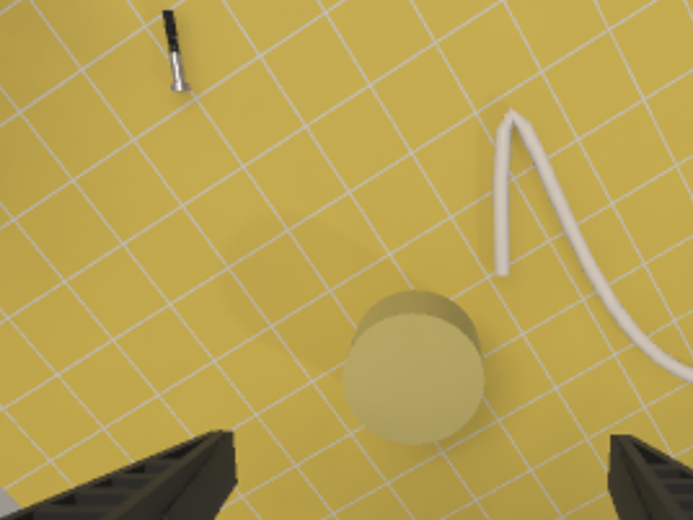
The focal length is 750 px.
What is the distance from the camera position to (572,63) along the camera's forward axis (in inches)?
7.50

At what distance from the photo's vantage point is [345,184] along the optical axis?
205 millimetres

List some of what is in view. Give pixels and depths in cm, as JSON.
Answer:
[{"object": "cylinder", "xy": [415, 368], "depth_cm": 19.1}, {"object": "bolt", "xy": [174, 55], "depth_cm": 20.0}]

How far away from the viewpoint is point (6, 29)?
20.8cm

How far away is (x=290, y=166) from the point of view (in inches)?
8.11
